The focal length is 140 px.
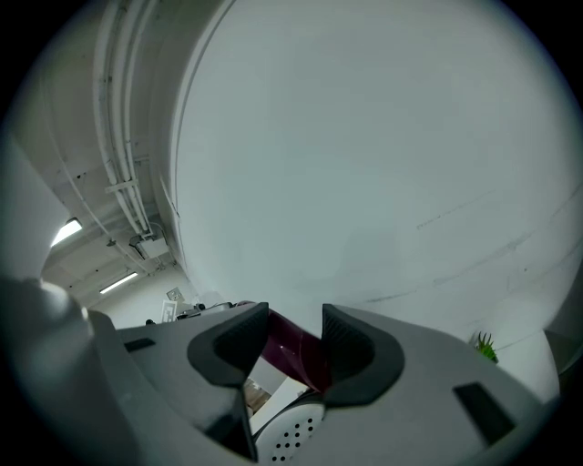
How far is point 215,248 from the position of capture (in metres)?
0.73

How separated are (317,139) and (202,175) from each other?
0.55m

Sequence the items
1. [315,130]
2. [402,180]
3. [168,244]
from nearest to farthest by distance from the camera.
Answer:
[402,180]
[315,130]
[168,244]

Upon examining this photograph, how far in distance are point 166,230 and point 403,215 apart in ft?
13.87

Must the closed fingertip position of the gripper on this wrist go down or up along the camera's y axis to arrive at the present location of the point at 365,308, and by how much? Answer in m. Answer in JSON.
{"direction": "down", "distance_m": 0.115}

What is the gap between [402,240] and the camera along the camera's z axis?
0.612ft

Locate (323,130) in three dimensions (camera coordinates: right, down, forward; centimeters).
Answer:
(5.4, -17.8, 19.7)

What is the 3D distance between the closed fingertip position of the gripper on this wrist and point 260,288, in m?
0.50

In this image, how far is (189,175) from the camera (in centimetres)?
63.7

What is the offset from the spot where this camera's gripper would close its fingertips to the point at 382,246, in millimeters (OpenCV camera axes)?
(161, -33, 104)

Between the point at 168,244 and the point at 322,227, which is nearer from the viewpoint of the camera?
the point at 322,227

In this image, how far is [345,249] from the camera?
257 millimetres

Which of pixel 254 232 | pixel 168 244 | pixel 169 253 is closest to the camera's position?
pixel 254 232

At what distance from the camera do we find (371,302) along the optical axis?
0.26m

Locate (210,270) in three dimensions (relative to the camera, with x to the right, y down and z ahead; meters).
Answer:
(-0.677, 0.300, 1.023)

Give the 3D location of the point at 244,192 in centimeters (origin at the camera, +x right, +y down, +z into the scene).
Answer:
(-14.0, -12.4, 38.1)

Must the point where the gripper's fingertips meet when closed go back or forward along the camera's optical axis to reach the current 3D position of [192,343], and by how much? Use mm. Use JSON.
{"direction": "back", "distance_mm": 62}

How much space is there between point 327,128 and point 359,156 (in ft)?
0.24

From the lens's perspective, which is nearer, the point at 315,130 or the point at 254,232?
the point at 315,130

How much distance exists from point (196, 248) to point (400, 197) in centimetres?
137.9

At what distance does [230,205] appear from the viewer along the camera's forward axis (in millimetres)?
451

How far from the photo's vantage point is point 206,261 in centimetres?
100.4

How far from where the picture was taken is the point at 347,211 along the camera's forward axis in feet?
0.75

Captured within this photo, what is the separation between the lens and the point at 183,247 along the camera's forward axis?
5.517 feet

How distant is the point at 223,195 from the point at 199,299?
1194mm

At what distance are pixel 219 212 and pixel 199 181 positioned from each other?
220 millimetres

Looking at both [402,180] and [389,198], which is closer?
[402,180]
